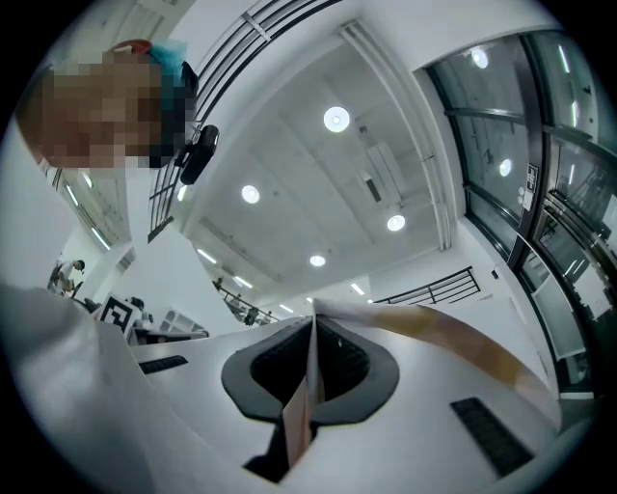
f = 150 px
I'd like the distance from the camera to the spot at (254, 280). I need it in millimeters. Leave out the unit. 8109
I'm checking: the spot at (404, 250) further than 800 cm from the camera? no
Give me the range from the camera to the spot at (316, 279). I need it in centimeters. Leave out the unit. 649.8
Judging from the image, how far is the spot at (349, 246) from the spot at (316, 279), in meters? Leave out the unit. 2.124
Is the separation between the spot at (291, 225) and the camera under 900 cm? yes
